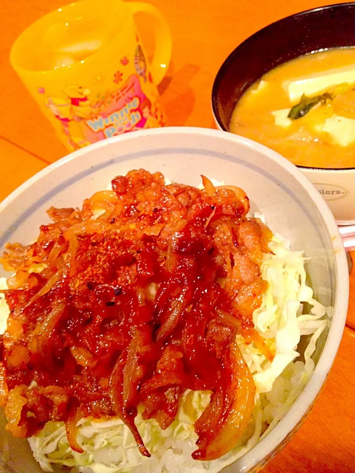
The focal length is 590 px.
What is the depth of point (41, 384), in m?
0.31
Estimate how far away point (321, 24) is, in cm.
41.0
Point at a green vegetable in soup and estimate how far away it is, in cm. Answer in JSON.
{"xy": [307, 105], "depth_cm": 39.1}
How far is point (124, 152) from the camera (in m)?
0.37
